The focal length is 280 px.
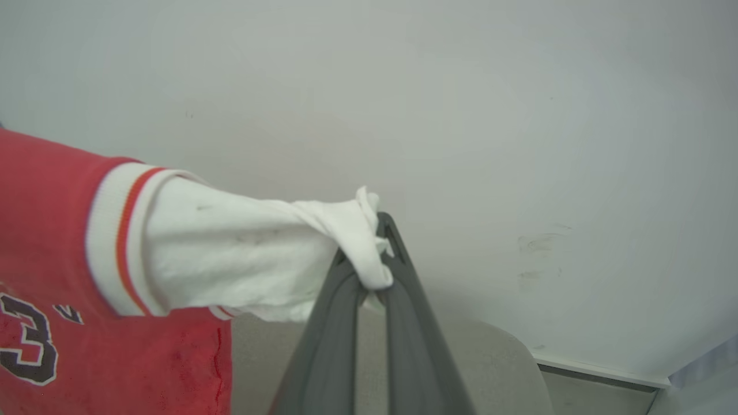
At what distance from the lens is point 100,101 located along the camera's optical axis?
0.58 meters

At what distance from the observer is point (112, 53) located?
1.693 feet

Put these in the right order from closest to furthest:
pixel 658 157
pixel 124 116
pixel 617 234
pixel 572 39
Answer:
pixel 572 39 < pixel 658 157 < pixel 617 234 < pixel 124 116

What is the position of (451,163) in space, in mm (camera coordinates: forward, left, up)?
(506, -151, 73)

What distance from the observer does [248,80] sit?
497 millimetres

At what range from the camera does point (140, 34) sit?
1.597 ft

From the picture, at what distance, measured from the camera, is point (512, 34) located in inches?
15.15

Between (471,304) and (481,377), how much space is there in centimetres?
26.8

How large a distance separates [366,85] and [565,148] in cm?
34.3

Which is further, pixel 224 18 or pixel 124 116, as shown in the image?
pixel 124 116

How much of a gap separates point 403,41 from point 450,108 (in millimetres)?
124

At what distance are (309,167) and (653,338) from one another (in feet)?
3.04

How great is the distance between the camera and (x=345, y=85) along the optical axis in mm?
468

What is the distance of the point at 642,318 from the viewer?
621mm

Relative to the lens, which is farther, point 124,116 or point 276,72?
point 124,116

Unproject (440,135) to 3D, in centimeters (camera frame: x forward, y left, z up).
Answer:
(48.2, -12.6, 11.8)

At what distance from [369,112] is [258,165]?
270 mm

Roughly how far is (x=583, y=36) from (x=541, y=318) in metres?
0.62

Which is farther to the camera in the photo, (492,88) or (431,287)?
(431,287)

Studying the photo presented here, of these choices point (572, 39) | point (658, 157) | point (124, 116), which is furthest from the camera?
point (124, 116)

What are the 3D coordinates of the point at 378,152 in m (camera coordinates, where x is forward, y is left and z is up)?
(0.522, -0.021, 0.096)

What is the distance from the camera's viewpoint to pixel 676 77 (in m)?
0.37

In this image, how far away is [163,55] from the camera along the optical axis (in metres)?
0.50
